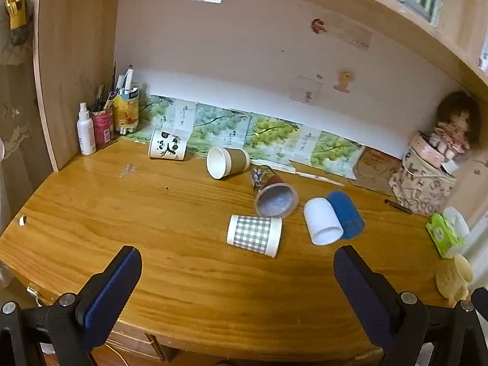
Measured across, the checked paper cup @ [252, 233] comes to 5.7 centimeters.
The direct distance between the checked paper cup @ [252, 233] and the brown paper cup @ [222, 161] works out to 20.0 centimeters.
From the image, the width of the brown paper cup @ [222, 161] is estimated at 6.2 centimeters.
From the camera's viewpoint, the closer of the checked paper cup @ [252, 233] and the brown paper cup @ [222, 161] is the checked paper cup.
The object referred to as the brown paper cup @ [222, 161] is roughly 9.9 centimeters long.
The longest measurement of the checked paper cup @ [252, 233] is around 8.5 centimeters.
